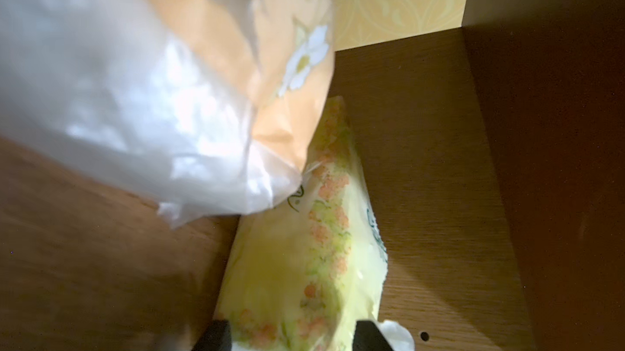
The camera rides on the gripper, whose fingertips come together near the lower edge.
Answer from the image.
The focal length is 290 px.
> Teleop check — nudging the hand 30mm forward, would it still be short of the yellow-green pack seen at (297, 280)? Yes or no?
no
